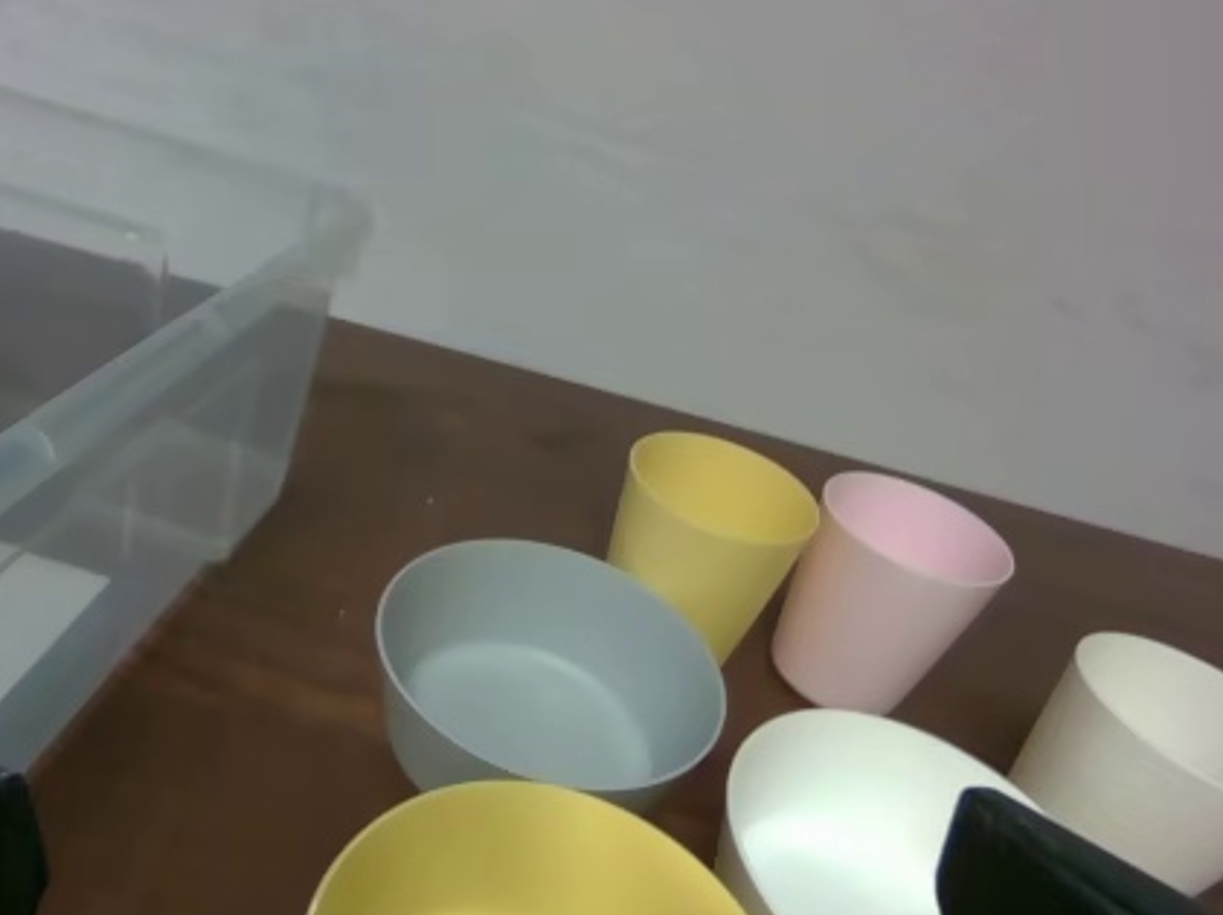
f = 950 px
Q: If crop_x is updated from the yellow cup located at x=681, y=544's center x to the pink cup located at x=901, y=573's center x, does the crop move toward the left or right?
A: right
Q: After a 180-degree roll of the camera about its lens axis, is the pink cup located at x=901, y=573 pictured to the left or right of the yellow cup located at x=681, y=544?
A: left
